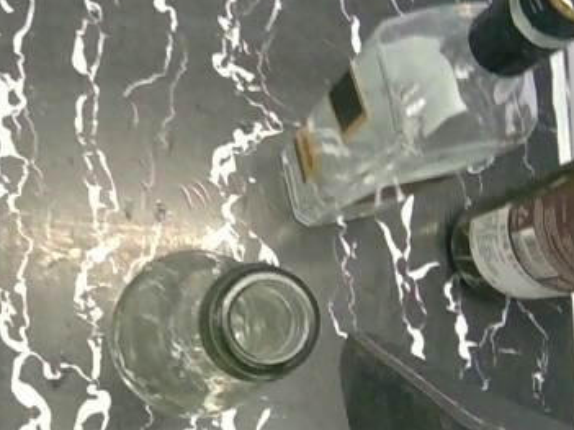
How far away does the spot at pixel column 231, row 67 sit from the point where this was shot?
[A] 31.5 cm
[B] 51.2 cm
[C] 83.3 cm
B
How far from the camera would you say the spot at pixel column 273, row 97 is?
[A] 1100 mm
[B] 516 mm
B
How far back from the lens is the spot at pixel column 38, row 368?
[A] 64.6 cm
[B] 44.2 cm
B
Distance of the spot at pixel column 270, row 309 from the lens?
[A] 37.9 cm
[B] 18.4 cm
B
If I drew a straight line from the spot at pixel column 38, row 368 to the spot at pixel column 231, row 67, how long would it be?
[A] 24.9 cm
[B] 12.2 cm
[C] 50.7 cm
A
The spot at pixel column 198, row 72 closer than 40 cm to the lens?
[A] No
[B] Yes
A
